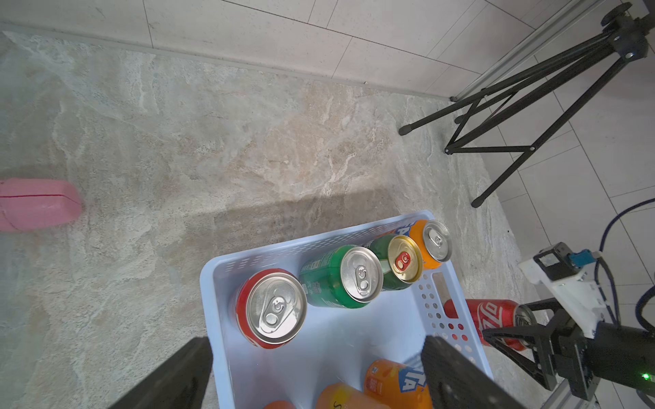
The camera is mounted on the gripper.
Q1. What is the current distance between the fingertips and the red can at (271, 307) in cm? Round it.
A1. 10

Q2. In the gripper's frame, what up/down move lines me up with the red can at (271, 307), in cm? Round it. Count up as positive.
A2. -6

